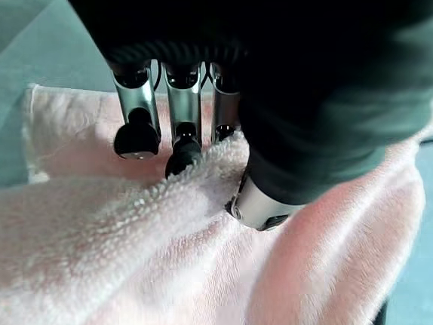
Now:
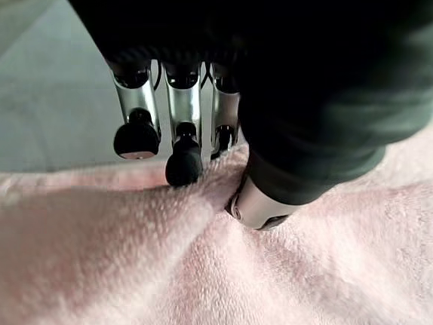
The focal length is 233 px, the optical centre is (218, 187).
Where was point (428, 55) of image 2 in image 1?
on the gripper
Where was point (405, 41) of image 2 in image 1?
on the gripper
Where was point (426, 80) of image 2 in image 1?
on the gripper
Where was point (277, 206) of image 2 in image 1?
on the gripper
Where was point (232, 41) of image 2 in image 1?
on the gripper
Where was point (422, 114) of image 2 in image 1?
on the gripper
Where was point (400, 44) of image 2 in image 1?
on the gripper
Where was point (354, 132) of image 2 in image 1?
on the gripper
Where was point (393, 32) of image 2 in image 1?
on the gripper
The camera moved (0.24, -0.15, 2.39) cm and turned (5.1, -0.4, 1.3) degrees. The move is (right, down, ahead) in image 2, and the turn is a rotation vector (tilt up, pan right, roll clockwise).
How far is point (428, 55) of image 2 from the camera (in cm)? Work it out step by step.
Same point in image 1: it moves with the camera, so can't triangulate
Depth by eye: about 4.1 cm
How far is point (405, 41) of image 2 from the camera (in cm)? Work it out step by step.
Same point in image 1: it moves with the camera, so can't triangulate
Depth by eye: about 4.0 cm
